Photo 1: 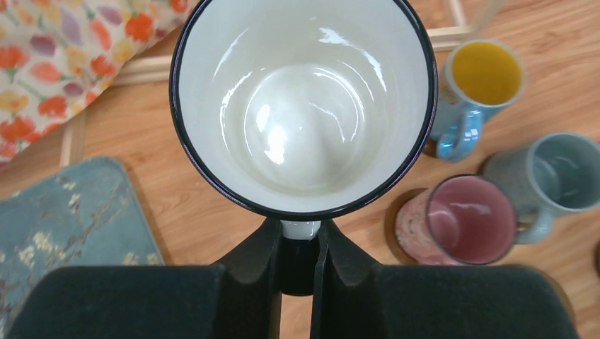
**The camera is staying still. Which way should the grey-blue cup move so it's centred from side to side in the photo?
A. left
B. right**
A. left

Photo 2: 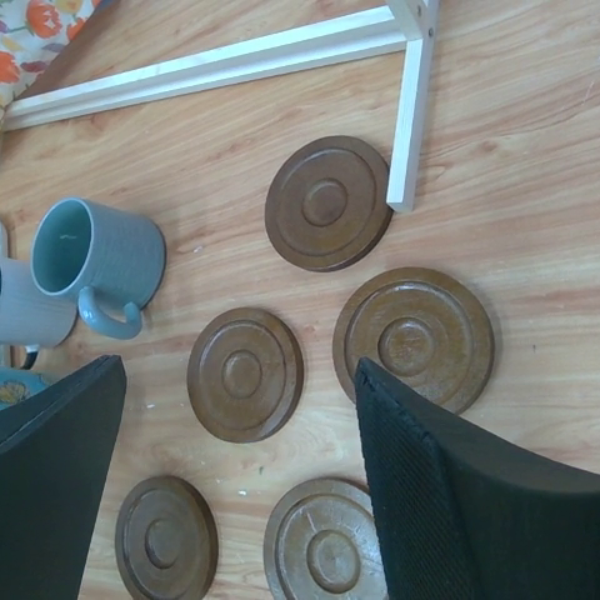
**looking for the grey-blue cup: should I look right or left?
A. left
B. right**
A. left

